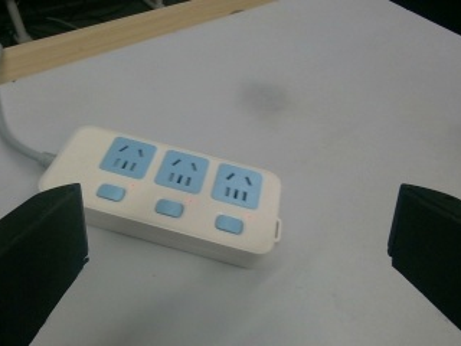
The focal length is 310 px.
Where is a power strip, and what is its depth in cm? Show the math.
Pixel: (172, 196)
Opposite edges: (51, 166), (279, 225)
Span in pixels = √((279 - 51)² + (225 - 166)²) = 236 px
Real span ≈ 16.7 cm
Depth = focal length × real span / span in pixels = 310 × 16.7 / 236 = 21.9 cm
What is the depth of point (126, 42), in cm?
39.0
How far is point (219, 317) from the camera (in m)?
0.206
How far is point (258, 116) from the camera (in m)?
0.324
